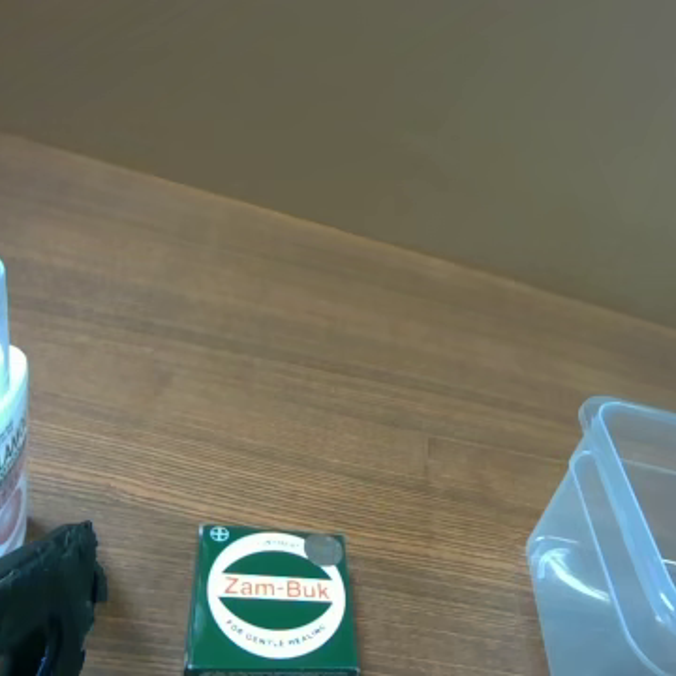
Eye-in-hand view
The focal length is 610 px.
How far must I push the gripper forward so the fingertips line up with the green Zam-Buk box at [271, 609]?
9.5 cm or so.
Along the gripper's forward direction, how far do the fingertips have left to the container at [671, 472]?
About 18.5 cm, forward only.
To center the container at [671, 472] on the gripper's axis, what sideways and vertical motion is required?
It's 14.4 cm to the right and 13.0 cm down in the gripper's frame.
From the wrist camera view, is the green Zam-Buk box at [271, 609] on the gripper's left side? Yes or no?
Yes
